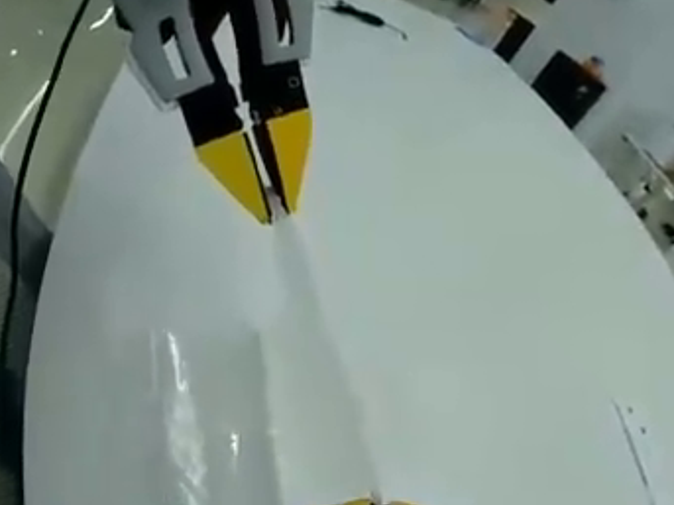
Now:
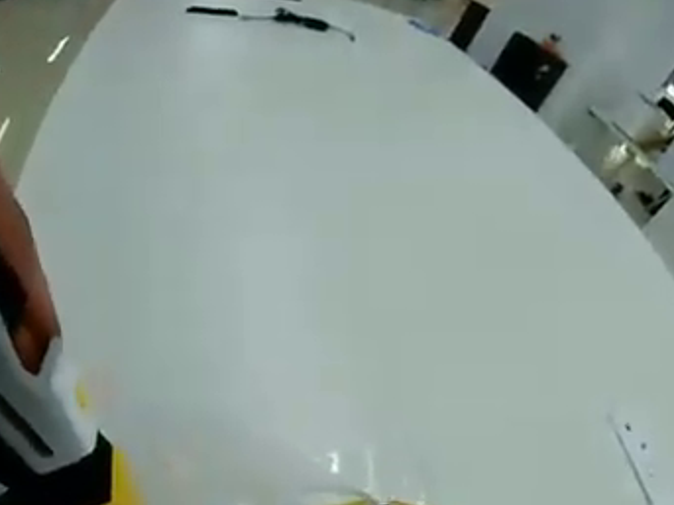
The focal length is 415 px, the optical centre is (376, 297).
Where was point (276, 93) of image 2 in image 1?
[335, 75]
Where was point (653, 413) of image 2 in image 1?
[654, 407]
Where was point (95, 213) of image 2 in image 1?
[171, 148]
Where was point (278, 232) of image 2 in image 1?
[334, 189]
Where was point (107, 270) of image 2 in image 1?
[180, 194]
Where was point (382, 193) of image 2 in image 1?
[425, 173]
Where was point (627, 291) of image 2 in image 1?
[640, 297]
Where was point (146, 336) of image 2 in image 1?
[212, 252]
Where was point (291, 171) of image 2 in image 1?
[347, 142]
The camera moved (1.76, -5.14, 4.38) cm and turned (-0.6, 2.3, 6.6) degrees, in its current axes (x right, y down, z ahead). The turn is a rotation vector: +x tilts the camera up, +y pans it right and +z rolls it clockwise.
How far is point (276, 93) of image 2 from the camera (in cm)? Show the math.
In image 1: (335, 75)
Lens distortion: too large to triangulate
Depth by eye ≈ 55.7 cm
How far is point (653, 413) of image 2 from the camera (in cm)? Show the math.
In image 1: (654, 407)
Lens distortion: too large to triangulate
Depth by eye ≈ 46.0 cm
